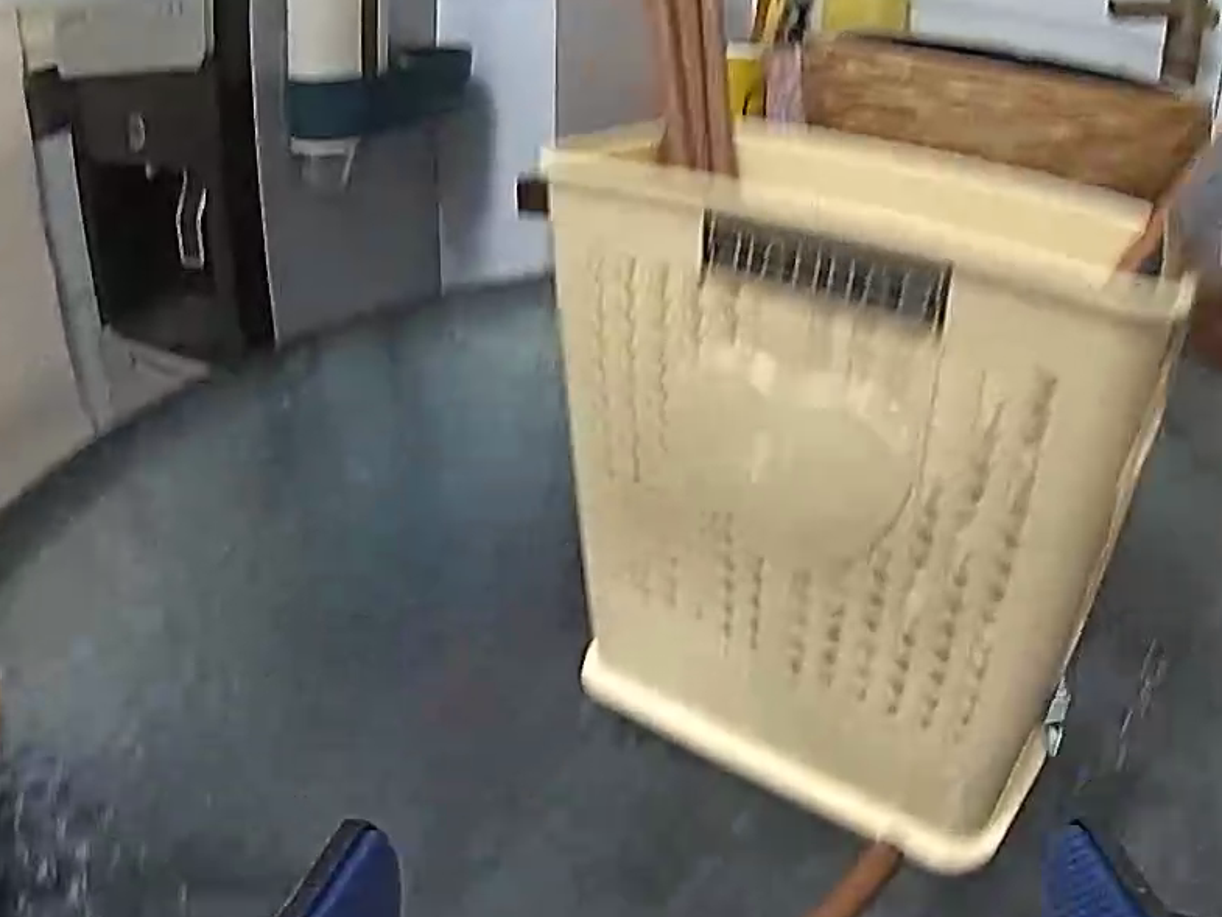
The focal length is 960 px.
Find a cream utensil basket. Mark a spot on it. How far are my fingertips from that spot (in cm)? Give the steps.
Where the fingertips would meet: at (724, 830), depth ≈ 12.9 cm
Cream utensil basket: at (869, 386), depth ≈ 18.1 cm
Forward = object depth − fingertip depth = 18.1 − 12.9 = 5.2 cm
Right of the fingertips ≈ 2.8 cm
Down from the fingertips ≈ -7.1 cm
Total distance = √(forward² + right² + down²) = √(5.2² + 2.8² + (-7.1)²) = 9.2 cm
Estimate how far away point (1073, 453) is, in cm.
16.3
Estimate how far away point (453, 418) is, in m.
0.43
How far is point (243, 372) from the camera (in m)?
0.47
